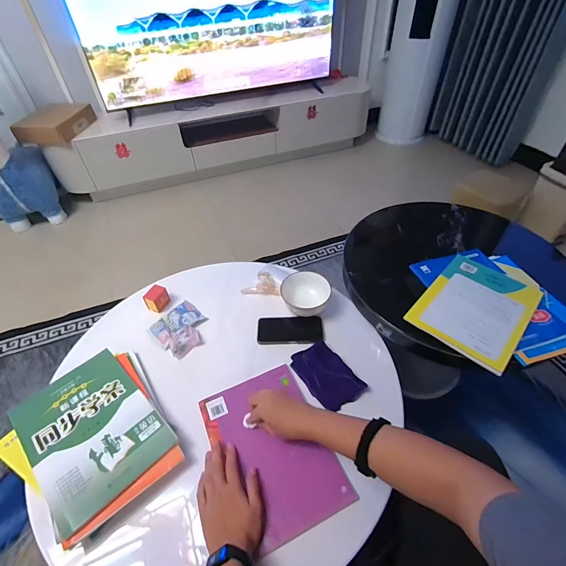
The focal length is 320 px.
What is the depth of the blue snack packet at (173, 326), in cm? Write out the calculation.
Edge pixels: (155, 340), (197, 309)
Actual size ≈ 13.7 cm
Size in pixels = √((197 − 155)² + (340 − 309)²) = 52 px
Distance from the camera = focal length × actual size / size in pixels = 320 × 13.7 / 52 = 84.3 cm
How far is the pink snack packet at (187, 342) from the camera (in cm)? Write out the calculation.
Edge pixels: (169, 351), (198, 331)
Actual size ≈ 8.6 cm
Size in pixels = √((198 − 169)² + (351 − 331)²) = 35 px
Distance from the camera = focal length × actual size / size in pixels = 320 × 8.6 / 35 = 78.6 cm
